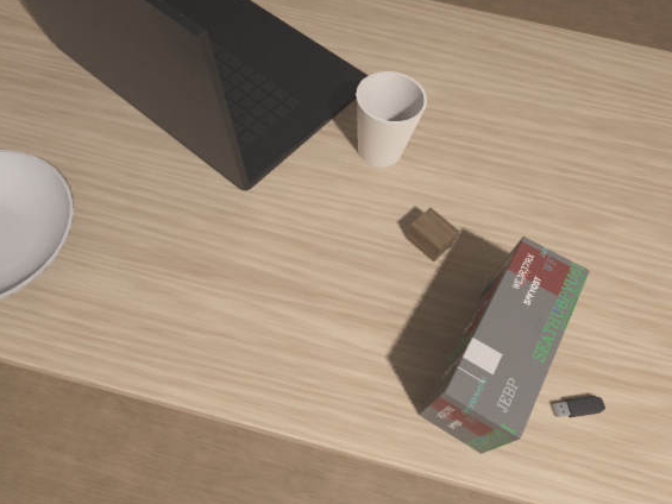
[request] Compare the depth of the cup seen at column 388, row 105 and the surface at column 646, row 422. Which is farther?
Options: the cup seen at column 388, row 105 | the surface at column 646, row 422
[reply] the cup seen at column 388, row 105
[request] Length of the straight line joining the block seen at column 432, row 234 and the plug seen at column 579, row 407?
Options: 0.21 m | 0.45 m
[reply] 0.21 m
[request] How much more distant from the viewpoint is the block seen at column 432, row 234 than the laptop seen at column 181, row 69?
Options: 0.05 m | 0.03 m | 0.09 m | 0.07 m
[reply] 0.09 m
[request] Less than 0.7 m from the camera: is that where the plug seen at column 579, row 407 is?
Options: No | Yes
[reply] Yes
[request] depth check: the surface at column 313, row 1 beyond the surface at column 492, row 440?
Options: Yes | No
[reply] Yes
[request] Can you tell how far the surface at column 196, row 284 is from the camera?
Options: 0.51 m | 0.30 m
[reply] 0.51 m
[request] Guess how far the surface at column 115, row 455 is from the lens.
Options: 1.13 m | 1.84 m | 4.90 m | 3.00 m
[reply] 1.13 m
